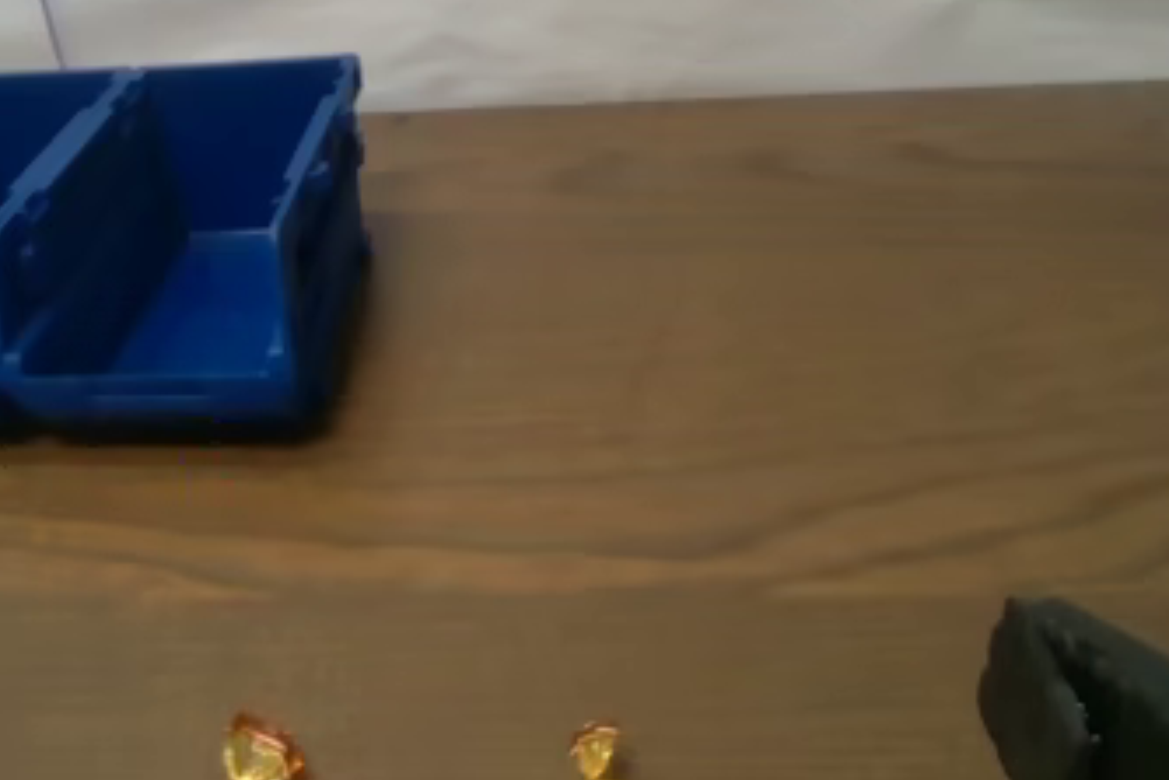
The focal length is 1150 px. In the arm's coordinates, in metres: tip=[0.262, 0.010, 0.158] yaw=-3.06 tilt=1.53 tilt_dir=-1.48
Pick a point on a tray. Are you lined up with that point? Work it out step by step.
Tray: at (194, 327)
Going straight down, the gripper lands: below the picture
Offset right in the picture ≈ -0.128 m
Offset up in the picture ≈ 0.300 m
Picture right, in the arm's axes = (cos(yaw), sin(yaw)) = (cos(-3.06), sin(-3.06)) = (-0.997, -0.082)
Picture up, in the arm's axes = (-sin(yaw), cos(yaw)) = (0.082, -0.997)
Move = offset right × picture right + offset up × picture up = -0.128 × (-0.997, -0.082) + 0.300 × (0.082, -0.997) = (0.152, -0.289) m
Goal = tip + move = (0.262, 0.010) + (0.152, -0.289) = (0.414, -0.279) m
Length of the move = √(0.152² + (-0.289)²) = 0.327 m
Lined up (within 0.02 m)? 0.327 ≥ 0.02, so no
